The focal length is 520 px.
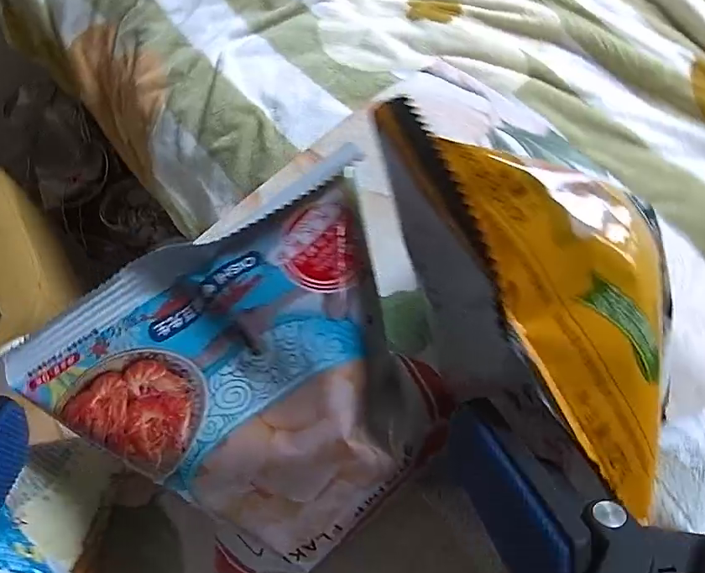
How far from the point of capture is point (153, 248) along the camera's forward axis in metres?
0.965

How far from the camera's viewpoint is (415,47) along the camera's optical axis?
51.4cm

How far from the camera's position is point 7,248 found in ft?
2.005

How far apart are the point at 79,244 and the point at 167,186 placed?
537 millimetres

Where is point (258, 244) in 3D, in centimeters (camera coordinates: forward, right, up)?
(12.4, -2.3, 1.0)

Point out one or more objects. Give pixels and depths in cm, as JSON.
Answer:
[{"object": "shrimp chip bag", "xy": [226, 383], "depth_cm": 11.6}, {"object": "yellow bag", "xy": [570, 307], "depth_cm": 10.4}]

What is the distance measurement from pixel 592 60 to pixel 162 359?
1.796 ft

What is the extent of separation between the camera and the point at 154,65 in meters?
0.545

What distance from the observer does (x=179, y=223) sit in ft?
1.834

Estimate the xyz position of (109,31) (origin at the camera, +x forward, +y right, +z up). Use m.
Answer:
(0.576, -0.312, 0.345)

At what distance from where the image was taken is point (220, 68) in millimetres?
526

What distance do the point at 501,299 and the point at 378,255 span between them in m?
0.104

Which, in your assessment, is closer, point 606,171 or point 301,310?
point 301,310

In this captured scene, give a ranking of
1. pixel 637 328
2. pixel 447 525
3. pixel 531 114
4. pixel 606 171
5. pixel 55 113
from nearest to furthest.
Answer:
pixel 637 328, pixel 447 525, pixel 531 114, pixel 606 171, pixel 55 113

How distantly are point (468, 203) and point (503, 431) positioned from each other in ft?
0.155

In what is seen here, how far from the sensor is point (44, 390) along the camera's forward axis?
11.7cm

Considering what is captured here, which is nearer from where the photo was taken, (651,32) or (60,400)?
(60,400)

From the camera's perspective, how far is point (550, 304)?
4.12 inches
